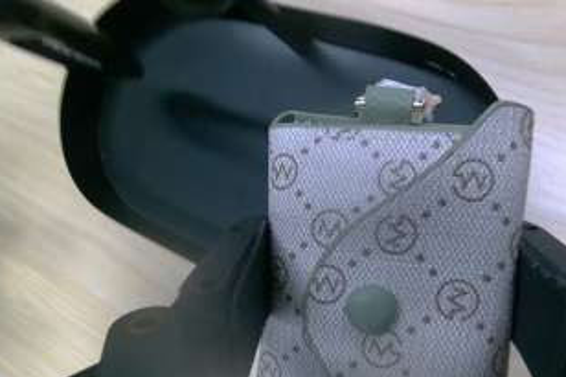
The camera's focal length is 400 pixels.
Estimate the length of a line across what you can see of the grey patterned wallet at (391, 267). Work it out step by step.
Physical size ≈ 4.6 cm
Edges: (275, 260), (512, 275)
Size in pixels = sqrt((512 - 275)^2 + (275 - 260)^2) = 237 px
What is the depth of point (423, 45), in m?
0.191
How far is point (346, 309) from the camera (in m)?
0.074
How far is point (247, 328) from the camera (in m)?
0.075
